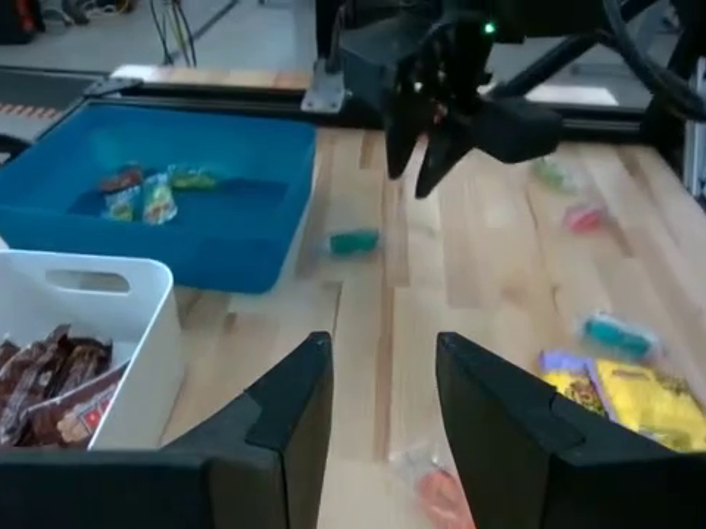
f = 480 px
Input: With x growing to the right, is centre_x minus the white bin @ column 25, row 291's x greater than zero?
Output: Yes.
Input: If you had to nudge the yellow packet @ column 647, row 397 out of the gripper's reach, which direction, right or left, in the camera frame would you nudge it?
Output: Right.
